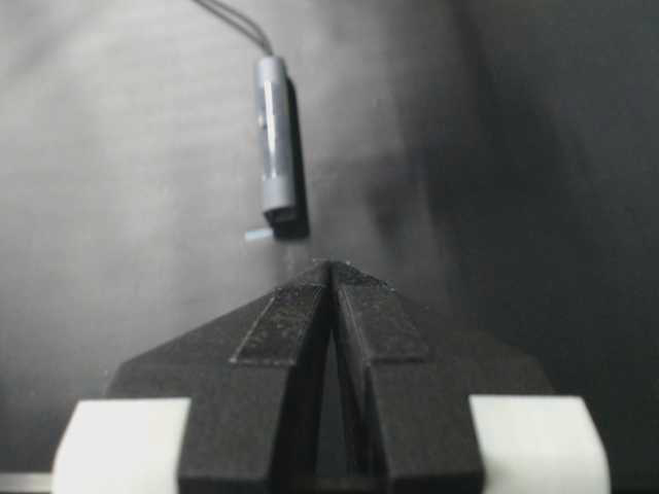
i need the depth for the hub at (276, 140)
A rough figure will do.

~17 in

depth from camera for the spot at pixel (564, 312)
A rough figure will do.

~15 in

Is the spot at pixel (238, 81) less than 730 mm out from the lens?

yes

